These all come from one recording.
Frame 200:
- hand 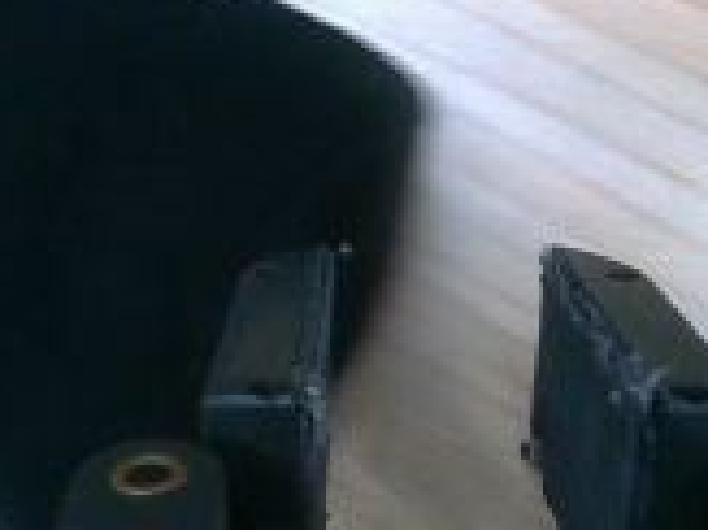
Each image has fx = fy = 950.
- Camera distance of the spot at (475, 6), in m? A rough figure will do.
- 0.14 m, roughly.
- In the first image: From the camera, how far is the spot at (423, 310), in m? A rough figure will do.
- It's roughly 0.13 m from the lens.
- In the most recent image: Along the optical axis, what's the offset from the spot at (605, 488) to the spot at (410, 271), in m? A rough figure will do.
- 0.05 m farther.
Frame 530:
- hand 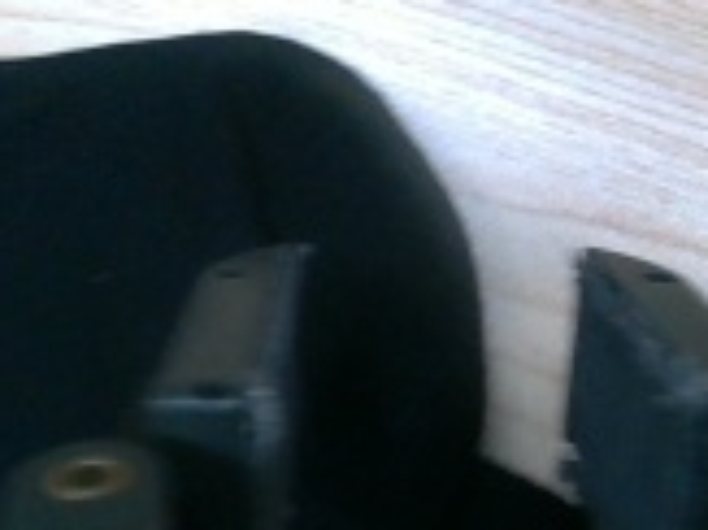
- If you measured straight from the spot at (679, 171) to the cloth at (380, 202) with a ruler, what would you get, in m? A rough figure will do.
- It comes to 0.05 m.
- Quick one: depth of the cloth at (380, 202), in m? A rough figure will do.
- The camera is 0.12 m from the cloth at (380, 202).
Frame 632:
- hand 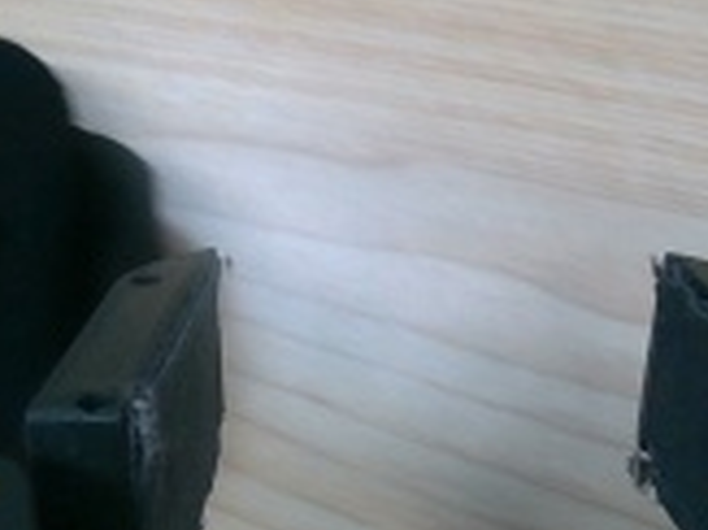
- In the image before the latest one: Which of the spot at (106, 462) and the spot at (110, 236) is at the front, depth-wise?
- It looks like the spot at (106, 462) is nearer.
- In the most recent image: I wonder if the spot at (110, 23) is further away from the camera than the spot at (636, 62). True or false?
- true
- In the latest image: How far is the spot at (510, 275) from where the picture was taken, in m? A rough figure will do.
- Estimated at 0.15 m.
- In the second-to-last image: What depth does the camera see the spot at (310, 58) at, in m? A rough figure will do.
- Its depth is about 0.14 m.
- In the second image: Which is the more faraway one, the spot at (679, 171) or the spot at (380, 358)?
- I'd go with the spot at (679, 171).
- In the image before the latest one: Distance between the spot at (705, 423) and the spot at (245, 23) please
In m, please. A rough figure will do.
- About 0.10 m.
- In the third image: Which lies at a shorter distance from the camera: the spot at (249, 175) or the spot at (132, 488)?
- Going with the spot at (132, 488).
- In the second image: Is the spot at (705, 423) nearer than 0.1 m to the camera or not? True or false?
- true
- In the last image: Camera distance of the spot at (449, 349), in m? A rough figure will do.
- It's roughly 0.15 m from the lens.
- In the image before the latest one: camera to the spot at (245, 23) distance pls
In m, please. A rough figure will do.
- Looks like 0.15 m.
